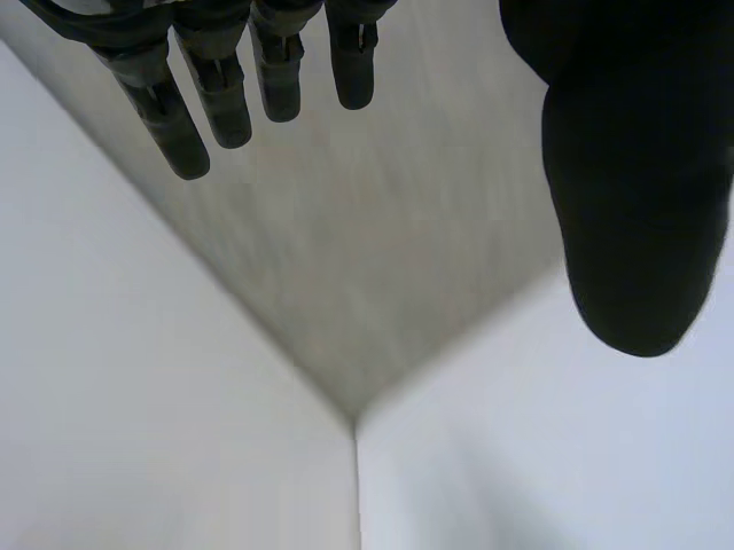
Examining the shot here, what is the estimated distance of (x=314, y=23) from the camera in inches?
23.12

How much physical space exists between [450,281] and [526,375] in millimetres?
209

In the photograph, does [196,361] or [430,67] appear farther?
[430,67]

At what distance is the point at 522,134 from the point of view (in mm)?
642

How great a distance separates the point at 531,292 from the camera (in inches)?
26.09

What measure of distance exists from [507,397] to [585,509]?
17.0 cm

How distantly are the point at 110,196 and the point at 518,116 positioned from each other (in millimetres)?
552

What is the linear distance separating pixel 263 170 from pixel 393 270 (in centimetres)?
23.8

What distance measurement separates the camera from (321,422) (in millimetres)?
624

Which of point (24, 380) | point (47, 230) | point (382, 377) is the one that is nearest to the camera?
point (24, 380)

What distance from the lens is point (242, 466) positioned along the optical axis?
43.5cm

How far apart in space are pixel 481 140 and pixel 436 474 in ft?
1.467

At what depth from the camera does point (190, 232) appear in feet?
2.107

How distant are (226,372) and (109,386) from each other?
0.497 ft

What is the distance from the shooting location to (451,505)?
0.444m

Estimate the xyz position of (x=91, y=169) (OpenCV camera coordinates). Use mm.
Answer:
(-343, -137, 554)

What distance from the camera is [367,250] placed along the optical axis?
66.8 centimetres

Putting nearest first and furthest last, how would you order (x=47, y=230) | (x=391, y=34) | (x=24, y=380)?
(x=24, y=380), (x=47, y=230), (x=391, y=34)

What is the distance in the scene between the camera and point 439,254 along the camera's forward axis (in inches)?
26.64

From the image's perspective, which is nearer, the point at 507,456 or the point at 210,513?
the point at 210,513

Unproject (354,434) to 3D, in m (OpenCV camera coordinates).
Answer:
(-0.020, 0.234, 0.672)

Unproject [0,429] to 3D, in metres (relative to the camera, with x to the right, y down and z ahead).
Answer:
(-0.236, 0.097, 0.287)
